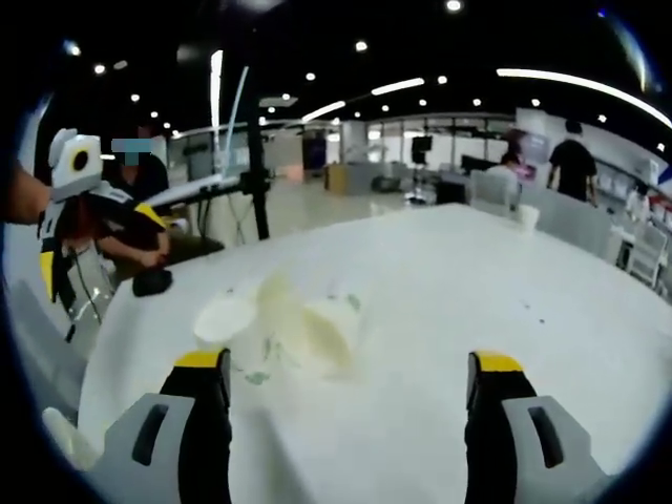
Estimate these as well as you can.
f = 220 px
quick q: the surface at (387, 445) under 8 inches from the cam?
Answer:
Yep
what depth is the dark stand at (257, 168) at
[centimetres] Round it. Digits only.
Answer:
52
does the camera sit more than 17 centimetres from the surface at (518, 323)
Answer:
Yep
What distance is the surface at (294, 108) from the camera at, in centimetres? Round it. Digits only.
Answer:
522
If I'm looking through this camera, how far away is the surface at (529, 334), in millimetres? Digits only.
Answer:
201
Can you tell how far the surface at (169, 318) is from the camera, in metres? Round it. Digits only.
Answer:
0.23
